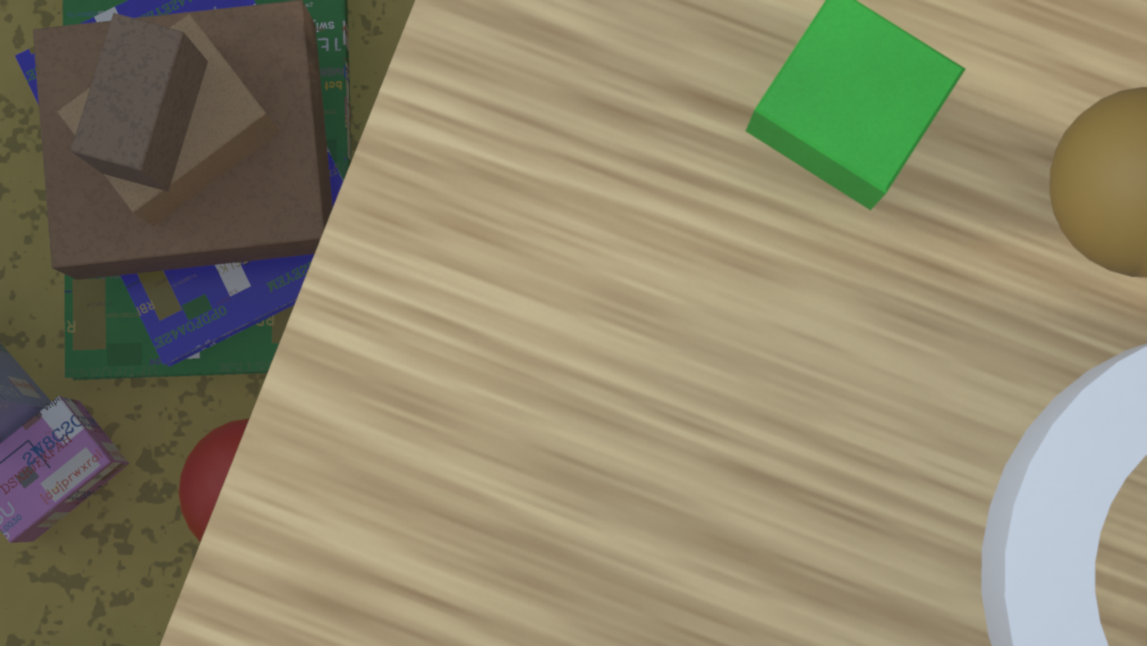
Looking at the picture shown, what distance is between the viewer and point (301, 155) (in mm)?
969

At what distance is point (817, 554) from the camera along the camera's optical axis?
1.400 feet

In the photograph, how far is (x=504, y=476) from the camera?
1.408ft

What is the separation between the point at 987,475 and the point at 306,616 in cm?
16.2

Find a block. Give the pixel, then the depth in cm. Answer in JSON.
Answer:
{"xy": [854, 99], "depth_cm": 41.3}

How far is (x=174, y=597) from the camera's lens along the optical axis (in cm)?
102.7

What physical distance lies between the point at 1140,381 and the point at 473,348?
0.15m

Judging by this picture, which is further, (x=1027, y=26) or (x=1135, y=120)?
(x=1027, y=26)

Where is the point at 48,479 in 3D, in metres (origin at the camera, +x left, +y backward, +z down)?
(0.283, -0.991, 0.084)

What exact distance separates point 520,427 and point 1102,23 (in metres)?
0.17

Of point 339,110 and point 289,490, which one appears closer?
point 289,490

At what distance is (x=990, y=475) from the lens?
1.405 feet

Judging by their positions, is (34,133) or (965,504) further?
(34,133)

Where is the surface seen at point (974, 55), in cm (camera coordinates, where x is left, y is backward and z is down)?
(-9.6, -43.9, -6.4)

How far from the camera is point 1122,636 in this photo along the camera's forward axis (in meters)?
0.42

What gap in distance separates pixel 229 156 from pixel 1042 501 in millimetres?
625

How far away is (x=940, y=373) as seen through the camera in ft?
1.41

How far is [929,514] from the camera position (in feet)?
1.40
